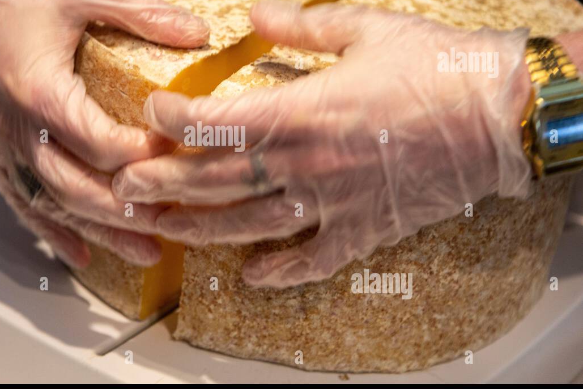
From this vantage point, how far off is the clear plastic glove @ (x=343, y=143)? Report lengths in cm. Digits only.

47.8

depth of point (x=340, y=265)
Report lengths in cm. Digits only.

50.8

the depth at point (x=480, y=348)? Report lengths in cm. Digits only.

56.9

